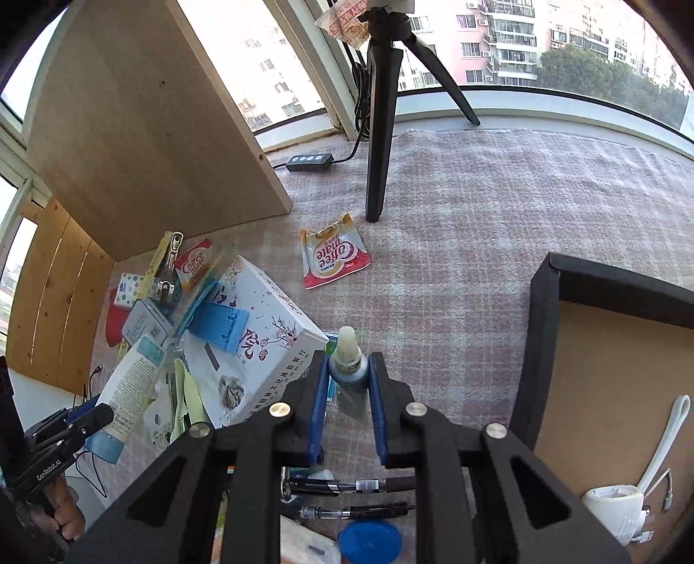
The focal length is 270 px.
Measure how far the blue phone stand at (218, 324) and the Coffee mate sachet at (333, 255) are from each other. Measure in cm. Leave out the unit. 12.1
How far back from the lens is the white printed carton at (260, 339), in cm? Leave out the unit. 18.8
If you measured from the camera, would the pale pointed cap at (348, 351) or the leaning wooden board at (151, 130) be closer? pale pointed cap
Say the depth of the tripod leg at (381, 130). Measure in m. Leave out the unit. 0.184
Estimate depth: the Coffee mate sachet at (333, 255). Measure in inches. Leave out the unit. 9.7
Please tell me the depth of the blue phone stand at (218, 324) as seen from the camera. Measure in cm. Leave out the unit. 20.8
